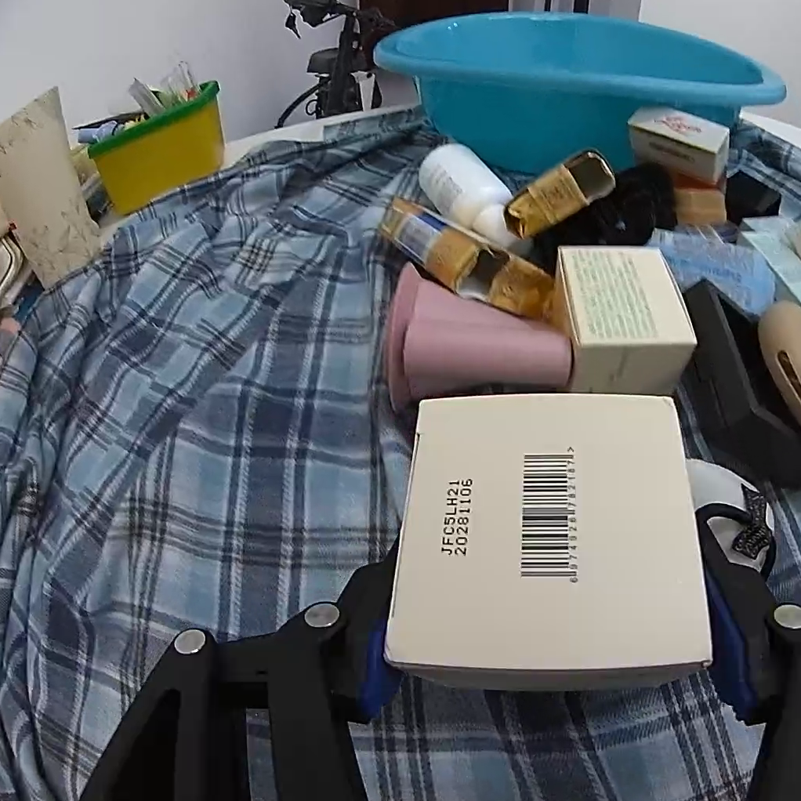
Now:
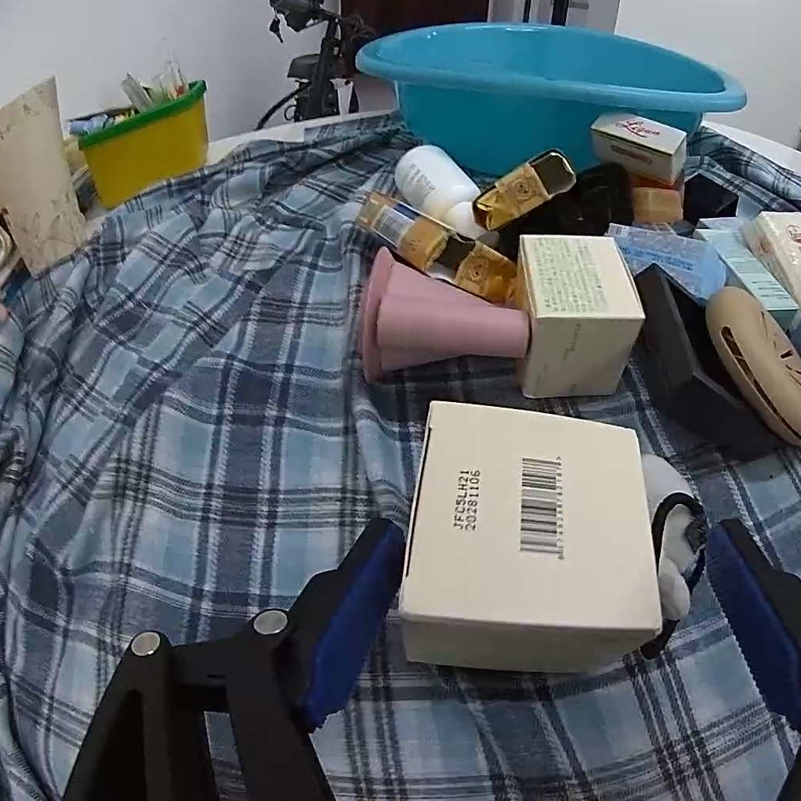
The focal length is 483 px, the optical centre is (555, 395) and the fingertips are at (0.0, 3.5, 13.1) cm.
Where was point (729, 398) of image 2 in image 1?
[785, 429]
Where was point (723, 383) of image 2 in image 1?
[775, 410]
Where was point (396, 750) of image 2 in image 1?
[433, 800]
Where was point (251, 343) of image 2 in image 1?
[270, 366]
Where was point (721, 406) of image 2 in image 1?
[777, 437]
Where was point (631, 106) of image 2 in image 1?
[669, 100]
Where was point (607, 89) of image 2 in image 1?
[643, 82]
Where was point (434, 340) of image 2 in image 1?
[467, 367]
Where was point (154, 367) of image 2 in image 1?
[168, 392]
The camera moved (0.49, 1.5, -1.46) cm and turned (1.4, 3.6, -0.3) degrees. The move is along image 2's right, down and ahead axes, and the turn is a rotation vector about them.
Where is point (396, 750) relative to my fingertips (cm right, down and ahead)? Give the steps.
In image 1: (433, 800)
Lens distortion: too large to triangulate
Depth by eye ≈ 11.2 cm
Right of the camera ≈ -4.9 cm
Down from the camera ≈ 10.8 cm
Offset = (right, down, depth) - fingertips = (-4.9, 10.8, 11.2) - (0.0, 3.5, 13.1) = (-4.9, 7.3, -1.9) cm
Between the fingers? no
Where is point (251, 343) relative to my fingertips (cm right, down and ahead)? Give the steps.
In image 1: (270, 366)
Lens distortion: too large to triangulate
Depth by eye ≈ 19.4 cm
Right of the camera ≈ -14.3 cm
Down from the camera ≈ -2.5 cm
Offset = (right, down, depth) - fingertips = (-14.3, -2.5, 19.4) - (0.0, 3.5, 13.1) = (-14.3, -6.0, 6.3) cm
Between the fingers? no
